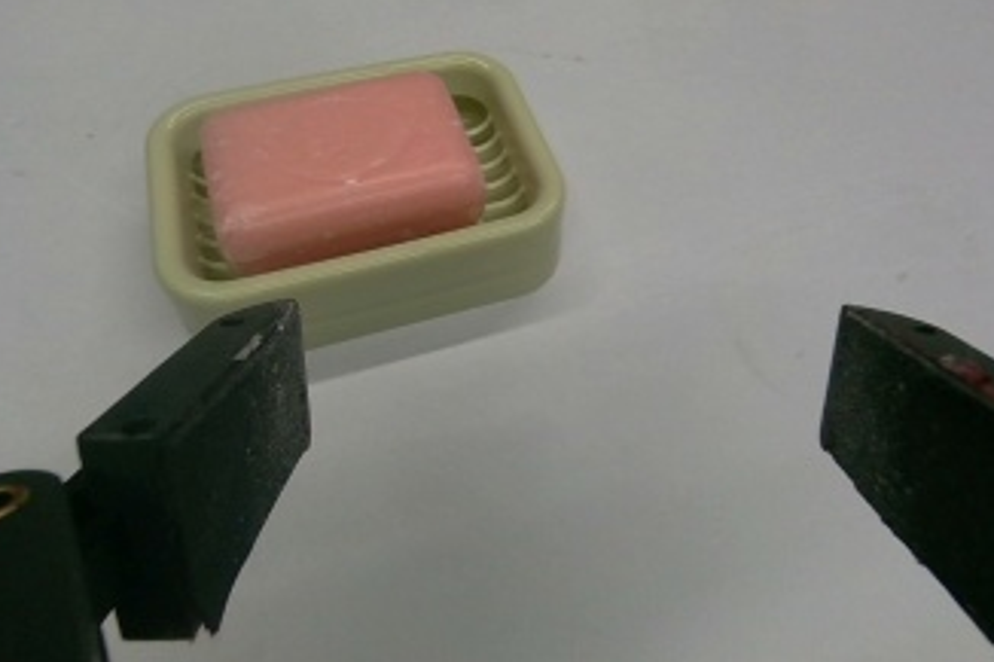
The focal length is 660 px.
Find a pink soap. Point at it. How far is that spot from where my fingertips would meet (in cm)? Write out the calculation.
Where the fingertips would meet: at (556, 343), depth ≈ 11.4 cm
Pink soap: at (339, 166), depth ≈ 18.7 cm
Forward = object depth - fingertip depth = 18.7 - 11.4 = 7.3 cm
Right of the fingertips ≈ -5.5 cm
Down from the fingertips ≈ -4.5 cm
Total distance = √(forward² + right² + down²) = √(7.3² + (-5.5)² + (-4.5)²) = 10.2 cm
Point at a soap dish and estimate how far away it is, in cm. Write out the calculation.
Pixel: (407, 282)
Opposite edges: (153, 239), (556, 169)
Size in pixels = √((556 - 153)² + (239 - 169)²) = 409 px
Physical size ≈ 11.9 cm
Depth = focal length × physical size / size in pixels = 660 × 11.9 / 409 = 19.2 cm
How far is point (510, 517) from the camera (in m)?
0.182
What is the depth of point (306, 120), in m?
0.194
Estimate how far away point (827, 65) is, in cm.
29.2
